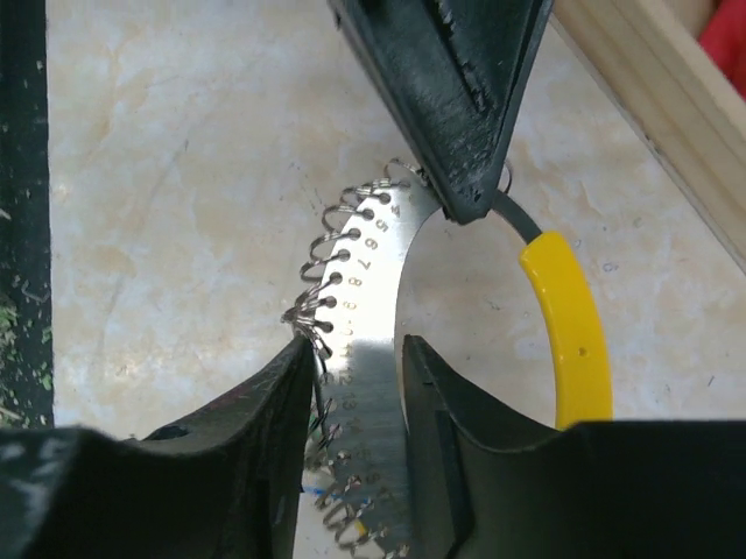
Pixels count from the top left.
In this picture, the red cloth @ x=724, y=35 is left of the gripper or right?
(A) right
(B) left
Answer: A
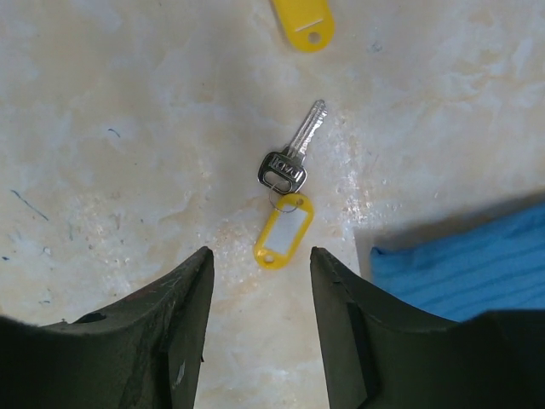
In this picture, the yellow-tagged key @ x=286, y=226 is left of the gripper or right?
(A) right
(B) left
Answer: A
